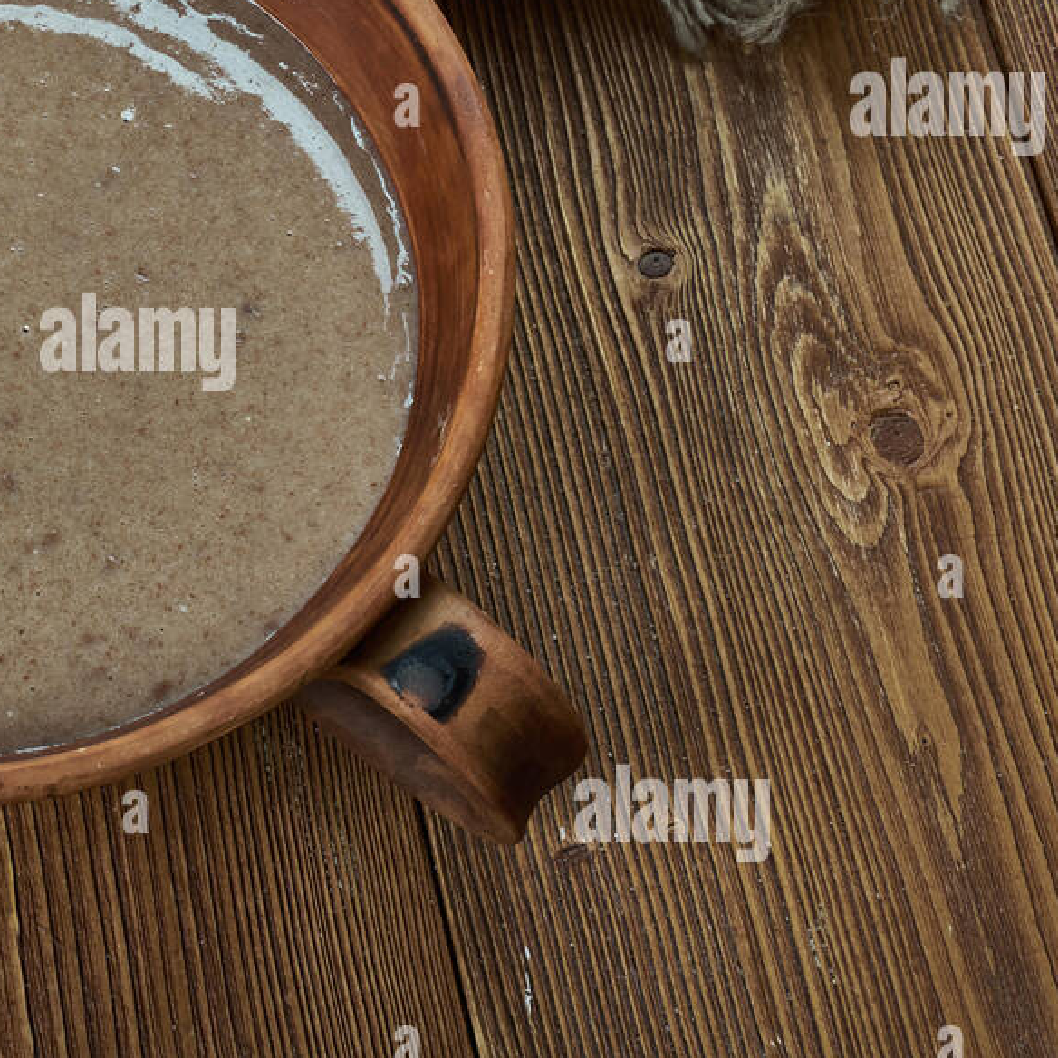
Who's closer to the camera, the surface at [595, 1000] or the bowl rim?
the bowl rim
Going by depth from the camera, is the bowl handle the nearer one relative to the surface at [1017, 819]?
yes
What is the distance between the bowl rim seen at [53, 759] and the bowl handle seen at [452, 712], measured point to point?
5.2 centimetres
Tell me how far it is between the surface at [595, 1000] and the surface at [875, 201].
13.5 centimetres
